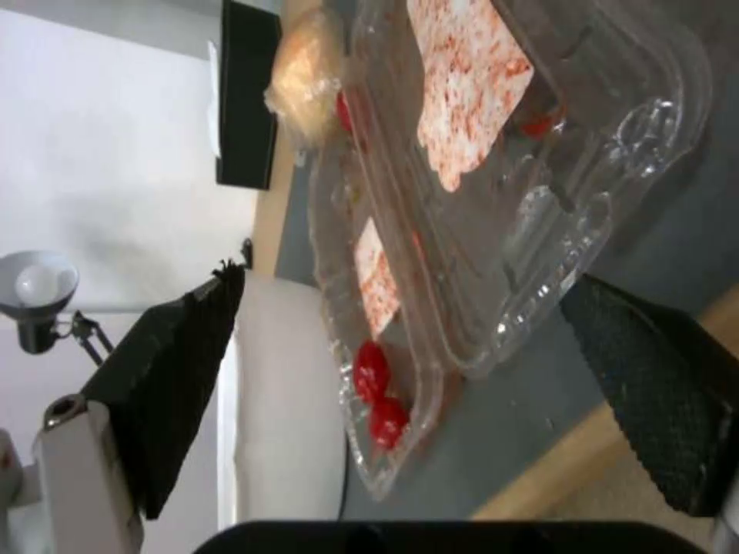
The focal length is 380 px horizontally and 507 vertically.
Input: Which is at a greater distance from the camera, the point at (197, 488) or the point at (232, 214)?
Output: The point at (197, 488)
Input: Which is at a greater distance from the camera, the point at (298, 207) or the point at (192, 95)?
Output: The point at (192, 95)
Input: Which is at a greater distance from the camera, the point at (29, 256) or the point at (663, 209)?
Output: The point at (29, 256)
